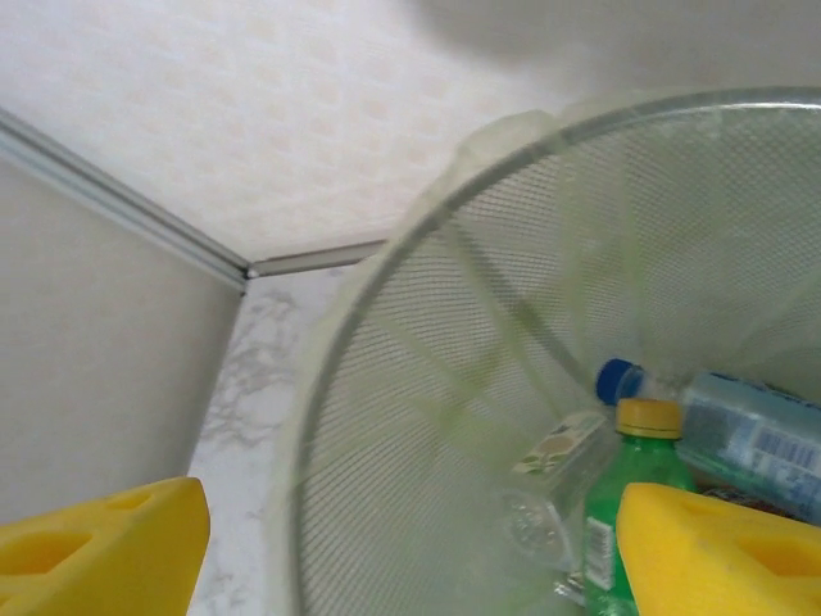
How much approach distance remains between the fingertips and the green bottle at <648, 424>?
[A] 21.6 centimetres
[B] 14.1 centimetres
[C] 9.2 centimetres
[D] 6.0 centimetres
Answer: [B] 14.1 centimetres
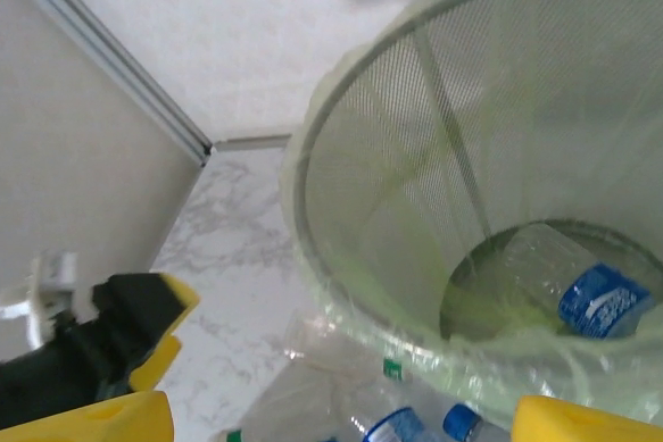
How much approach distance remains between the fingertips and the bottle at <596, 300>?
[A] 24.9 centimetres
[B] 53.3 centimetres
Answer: [A] 24.9 centimetres
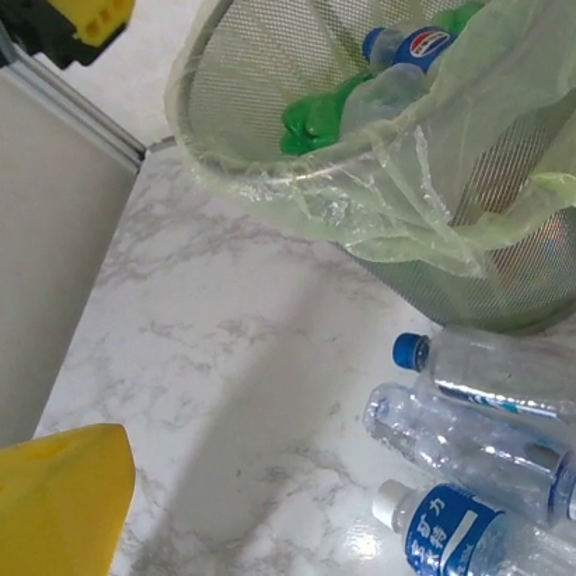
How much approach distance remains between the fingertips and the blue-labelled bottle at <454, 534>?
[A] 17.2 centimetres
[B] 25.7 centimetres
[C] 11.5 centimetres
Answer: [A] 17.2 centimetres
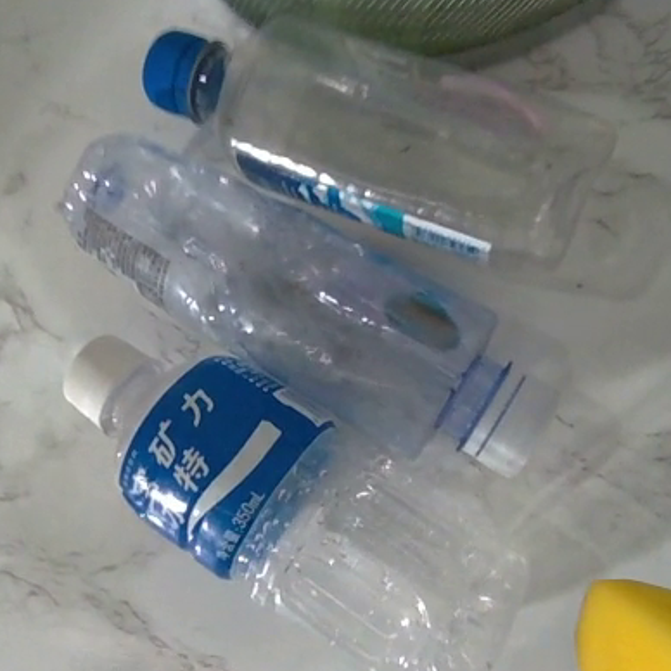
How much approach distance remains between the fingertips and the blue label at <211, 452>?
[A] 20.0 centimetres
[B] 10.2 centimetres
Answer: [B] 10.2 centimetres
